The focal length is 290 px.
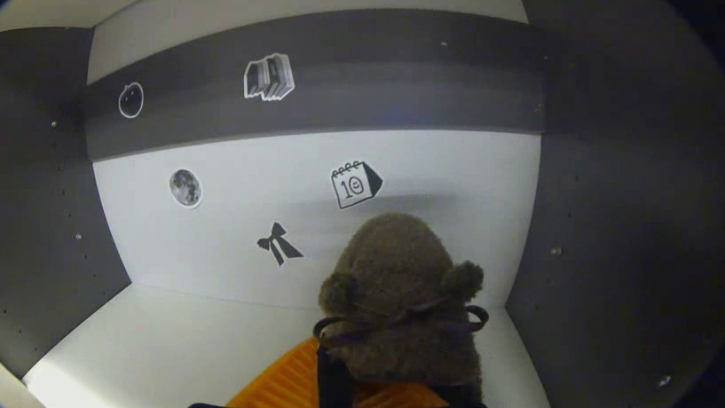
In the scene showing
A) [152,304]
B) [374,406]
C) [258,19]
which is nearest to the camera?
[374,406]

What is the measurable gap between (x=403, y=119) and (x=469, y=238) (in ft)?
0.431

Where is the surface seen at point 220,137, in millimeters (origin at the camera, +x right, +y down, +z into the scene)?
(-125, -69, 223)

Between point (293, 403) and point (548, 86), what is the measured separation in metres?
0.281

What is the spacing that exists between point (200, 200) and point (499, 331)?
0.328 m

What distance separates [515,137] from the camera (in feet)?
0.690

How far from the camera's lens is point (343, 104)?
0.695 ft

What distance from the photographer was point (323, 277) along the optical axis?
26.5cm

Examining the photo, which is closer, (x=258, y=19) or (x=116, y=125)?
(x=258, y=19)

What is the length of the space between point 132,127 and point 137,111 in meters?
0.021

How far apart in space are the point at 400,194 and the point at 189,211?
0.684 ft

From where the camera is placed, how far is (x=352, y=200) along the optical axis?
23.8 cm

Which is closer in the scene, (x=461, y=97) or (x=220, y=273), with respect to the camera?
(x=461, y=97)

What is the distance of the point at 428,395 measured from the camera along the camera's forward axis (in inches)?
3.11

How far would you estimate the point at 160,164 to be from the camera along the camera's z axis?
0.232 meters

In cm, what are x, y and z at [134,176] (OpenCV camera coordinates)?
(-25.0, -3.8, 23.7)

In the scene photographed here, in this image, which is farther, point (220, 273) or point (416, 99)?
point (220, 273)

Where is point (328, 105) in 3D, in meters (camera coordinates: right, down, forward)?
(-0.025, -0.089, 0.213)

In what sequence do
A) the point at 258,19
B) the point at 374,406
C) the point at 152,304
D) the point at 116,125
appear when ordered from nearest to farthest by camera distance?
the point at 374,406, the point at 258,19, the point at 116,125, the point at 152,304

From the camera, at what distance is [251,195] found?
24.1 cm

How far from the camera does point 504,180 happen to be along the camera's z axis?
0.734 feet

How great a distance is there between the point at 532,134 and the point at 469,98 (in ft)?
0.219

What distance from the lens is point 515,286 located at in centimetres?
24.5
